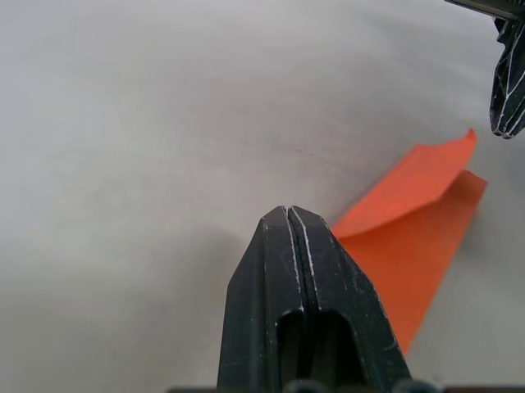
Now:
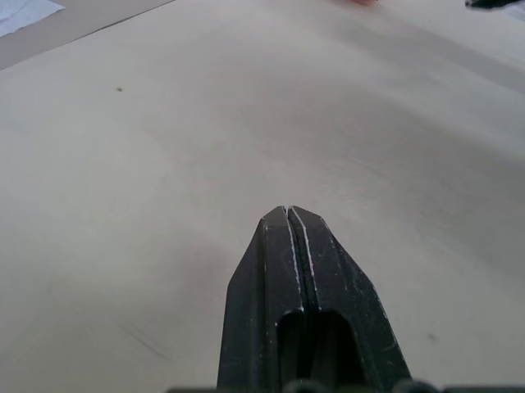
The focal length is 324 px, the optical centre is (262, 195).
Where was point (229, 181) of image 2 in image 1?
[141, 216]
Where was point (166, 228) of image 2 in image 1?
[44, 314]
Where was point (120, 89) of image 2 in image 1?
out of view
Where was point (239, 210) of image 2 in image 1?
[157, 260]
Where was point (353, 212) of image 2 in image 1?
hidden
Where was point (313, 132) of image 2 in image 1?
[251, 128]
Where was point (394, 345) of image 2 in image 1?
on the gripper
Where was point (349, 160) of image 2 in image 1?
[299, 161]
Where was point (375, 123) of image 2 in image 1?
[325, 106]
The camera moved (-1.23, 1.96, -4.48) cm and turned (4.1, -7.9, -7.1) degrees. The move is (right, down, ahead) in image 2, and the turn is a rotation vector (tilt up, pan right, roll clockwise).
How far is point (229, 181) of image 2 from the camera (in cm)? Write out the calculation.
In image 1: (141, 216)
Lens distortion: small
Corrected for the turn = (141, 216) rotated by (-4.1, 7.9, 7.1) degrees = (186, 226)
Disparity in y = 226 − 181 = 45 px
Pixels from centre = 226 − 195 = 31 px
Depth = (focal length × move down − pixels from centre × move ahead) ÷ disparity = (324 × 1.96 − 31 × (-4.48)) ÷ 45 = (635.04 − (-138.88)) ÷ 45 = 773.92 ÷ 45 = 17.2 cm
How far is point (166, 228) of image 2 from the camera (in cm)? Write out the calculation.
In image 1: (44, 314)
Lens distortion: small
Corrected for the turn = (44, 314) rotated by (-4.1, 7.9, 7.1) degrees = (86, 306)
Disparity in x = 86 − 166 = -80 px
Pixels from centre = 86 − 262 = -176 px
Depth = (focal length × move right − pixels from centre × move ahead) ÷ disparity = (324 × (-1.23) − (-176) × (-4.48)) ÷ (-80) = (-398.52 − 788.48) ÷ (-80) = -1187 ÷ (-80) = 14.8 cm
